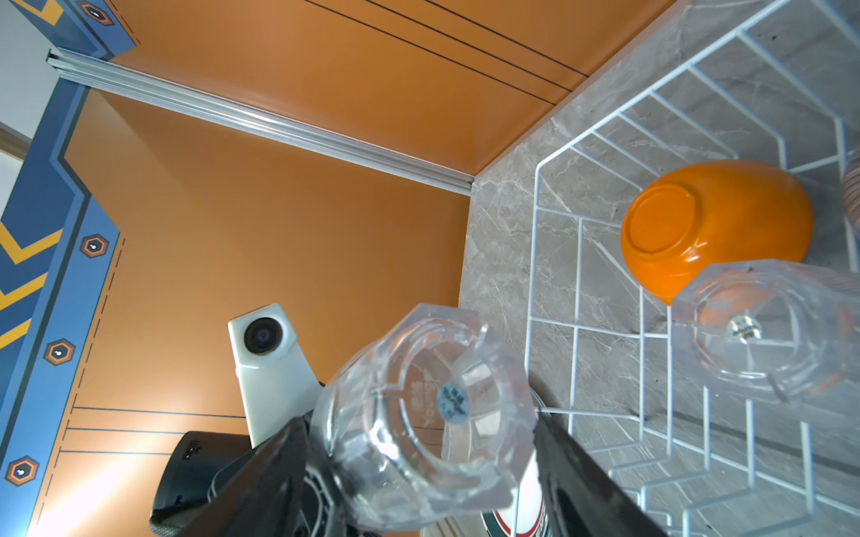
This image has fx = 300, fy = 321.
Report fingertip-to-orange bowl at column 721, row 211 range.
roughly 243 mm
In the gripper's own frame, what's the up/down move from the current aim to the dish rack at column 718, row 474?
down 156 mm
to reach the dish rack at column 718, row 474 do the jaws go right?
yep
How far does the hand have to reach forward to get level with the dish rack at column 718, row 474?
roughly 74 mm
